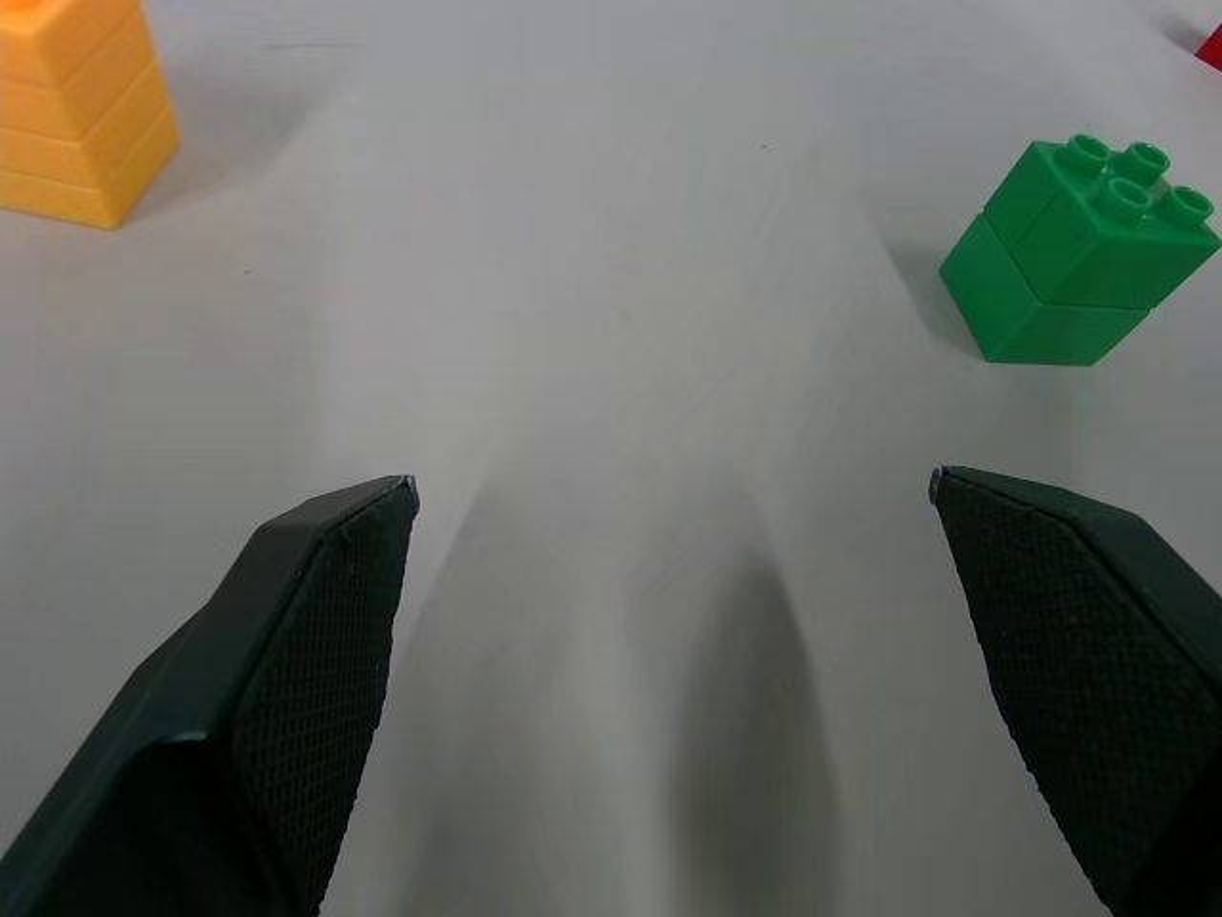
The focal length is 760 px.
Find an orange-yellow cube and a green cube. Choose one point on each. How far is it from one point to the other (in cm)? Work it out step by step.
Orange-yellow cube: at (75, 106), depth: about 12.5 cm
Green cube: at (1074, 253), depth: about 15.0 cm
Gap in the image plane: about 18.3 cm
Depth gap = 15.0 - 12.5 = 2.5 cm
Total distance = sqrt(gap in the image plane^2 + depth gap^2) = sqrt(18.3^2 + 2.5^2) = 18.5 cm
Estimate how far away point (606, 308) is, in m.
0.157
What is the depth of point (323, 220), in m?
0.156
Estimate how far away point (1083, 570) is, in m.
0.069
